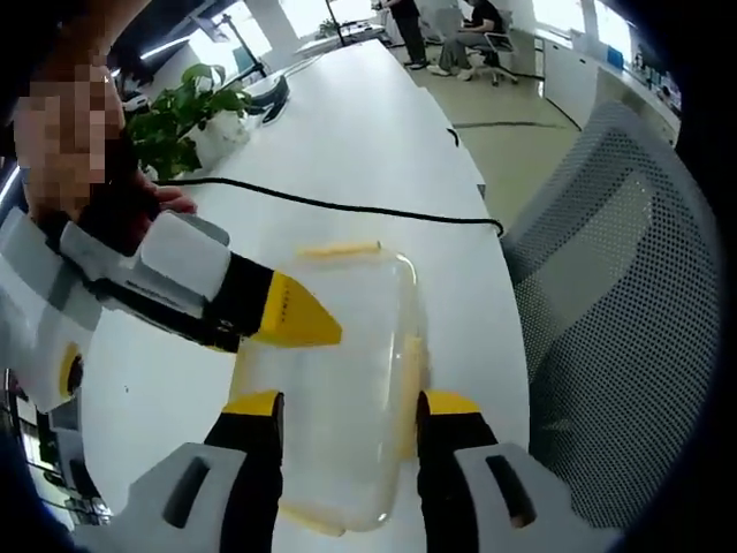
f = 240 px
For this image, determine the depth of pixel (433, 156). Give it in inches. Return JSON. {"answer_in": 11.3}
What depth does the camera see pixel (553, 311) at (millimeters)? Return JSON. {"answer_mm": 158}
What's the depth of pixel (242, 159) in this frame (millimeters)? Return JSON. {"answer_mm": 459}
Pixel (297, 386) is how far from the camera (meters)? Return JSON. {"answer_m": 0.202}
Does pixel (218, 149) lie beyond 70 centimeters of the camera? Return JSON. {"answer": false}
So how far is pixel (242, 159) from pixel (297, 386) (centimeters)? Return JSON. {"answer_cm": 49.6}
